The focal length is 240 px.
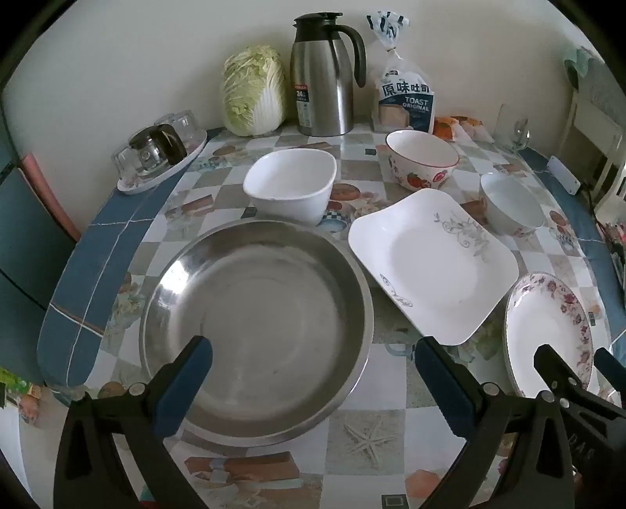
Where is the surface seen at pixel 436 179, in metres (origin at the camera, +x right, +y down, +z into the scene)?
(0.172, -0.123, 0.285)

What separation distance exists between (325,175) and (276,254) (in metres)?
0.122

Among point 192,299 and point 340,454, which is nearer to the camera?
point 340,454

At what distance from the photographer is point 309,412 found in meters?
0.166

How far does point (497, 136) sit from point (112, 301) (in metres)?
0.886

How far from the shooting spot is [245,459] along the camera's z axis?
0.155m

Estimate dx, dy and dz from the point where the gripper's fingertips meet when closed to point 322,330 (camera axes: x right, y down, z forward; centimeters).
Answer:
(1.1, 2.4, 9.5)

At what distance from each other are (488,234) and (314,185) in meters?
0.248

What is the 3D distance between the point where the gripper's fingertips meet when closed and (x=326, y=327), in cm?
10.0

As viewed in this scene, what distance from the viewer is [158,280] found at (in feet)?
0.778

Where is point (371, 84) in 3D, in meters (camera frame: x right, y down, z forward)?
(0.137, -0.424, 0.421)

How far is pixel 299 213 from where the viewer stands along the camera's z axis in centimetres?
26.9

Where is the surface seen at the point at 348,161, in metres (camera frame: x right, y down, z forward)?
(0.063, -0.185, 0.383)

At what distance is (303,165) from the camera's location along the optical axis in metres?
0.313

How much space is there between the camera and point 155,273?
28.7 cm

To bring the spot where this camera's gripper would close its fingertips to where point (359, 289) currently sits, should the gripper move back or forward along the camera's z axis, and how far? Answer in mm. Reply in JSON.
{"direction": "forward", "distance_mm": 80}

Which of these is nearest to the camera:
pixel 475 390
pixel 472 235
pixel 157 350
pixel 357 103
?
pixel 475 390

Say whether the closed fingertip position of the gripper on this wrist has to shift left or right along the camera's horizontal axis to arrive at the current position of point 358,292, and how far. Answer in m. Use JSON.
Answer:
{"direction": "right", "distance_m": 0.042}

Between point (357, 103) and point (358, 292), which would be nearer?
point (358, 292)

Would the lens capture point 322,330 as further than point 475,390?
Yes

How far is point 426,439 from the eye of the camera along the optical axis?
15.3 cm

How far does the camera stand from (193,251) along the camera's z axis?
0.262 metres

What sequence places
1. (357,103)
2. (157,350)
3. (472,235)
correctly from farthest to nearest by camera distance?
1. (357,103)
2. (472,235)
3. (157,350)

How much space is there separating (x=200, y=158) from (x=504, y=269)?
584 millimetres

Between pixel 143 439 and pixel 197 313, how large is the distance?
0.221m

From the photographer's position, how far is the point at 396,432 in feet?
0.535

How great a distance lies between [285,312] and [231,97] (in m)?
0.433
